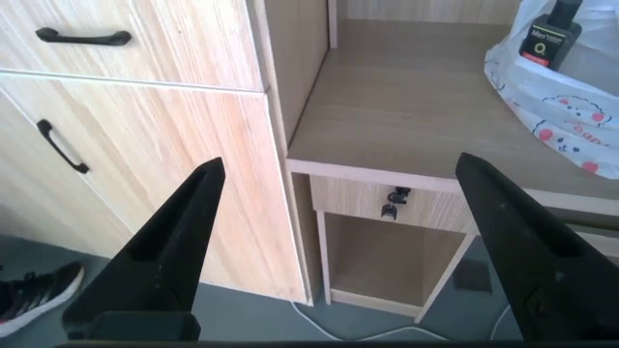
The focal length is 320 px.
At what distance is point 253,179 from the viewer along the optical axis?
52.5cm

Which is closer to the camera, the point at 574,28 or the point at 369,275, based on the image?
the point at 574,28

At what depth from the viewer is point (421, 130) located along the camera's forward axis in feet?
1.603

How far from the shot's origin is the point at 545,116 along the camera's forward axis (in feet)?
1.445

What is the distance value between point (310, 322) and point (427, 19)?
869mm

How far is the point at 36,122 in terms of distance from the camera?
53.0 cm

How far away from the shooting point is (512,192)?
3.99 inches

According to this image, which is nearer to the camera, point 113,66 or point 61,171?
point 113,66

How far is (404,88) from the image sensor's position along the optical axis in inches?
21.83

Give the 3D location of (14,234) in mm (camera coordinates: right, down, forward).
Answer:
(-981, 164, 1040)

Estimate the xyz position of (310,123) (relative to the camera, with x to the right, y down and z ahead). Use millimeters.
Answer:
(0, -98, 514)

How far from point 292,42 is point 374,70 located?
22.0cm

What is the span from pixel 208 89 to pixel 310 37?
207 millimetres

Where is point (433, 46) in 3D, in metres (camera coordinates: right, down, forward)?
(0.246, -0.275, 0.629)

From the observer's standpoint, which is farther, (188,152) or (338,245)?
(338,245)

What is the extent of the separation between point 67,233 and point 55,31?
763 mm

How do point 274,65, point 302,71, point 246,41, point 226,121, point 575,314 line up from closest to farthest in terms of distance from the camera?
point 575,314 < point 246,41 < point 274,65 < point 226,121 < point 302,71

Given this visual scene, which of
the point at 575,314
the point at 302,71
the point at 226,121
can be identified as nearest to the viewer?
the point at 575,314

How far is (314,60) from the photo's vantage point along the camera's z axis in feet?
1.835

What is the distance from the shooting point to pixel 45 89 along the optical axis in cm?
46.2

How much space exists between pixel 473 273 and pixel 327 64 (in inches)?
32.59

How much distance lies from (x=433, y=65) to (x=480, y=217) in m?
0.558

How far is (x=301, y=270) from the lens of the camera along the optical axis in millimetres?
767
